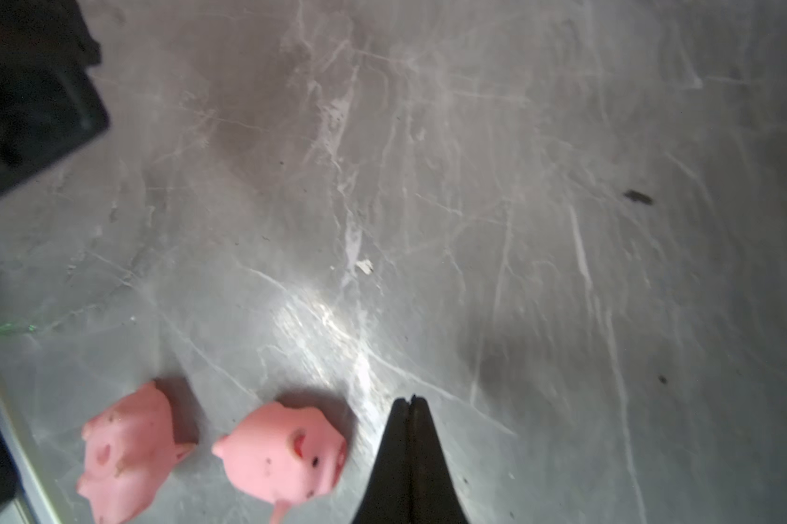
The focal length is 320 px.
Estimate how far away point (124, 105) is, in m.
0.173
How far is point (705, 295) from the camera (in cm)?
12.2
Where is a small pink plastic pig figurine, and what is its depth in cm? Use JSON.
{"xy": [132, 452], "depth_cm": 13.1}
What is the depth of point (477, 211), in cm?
13.8
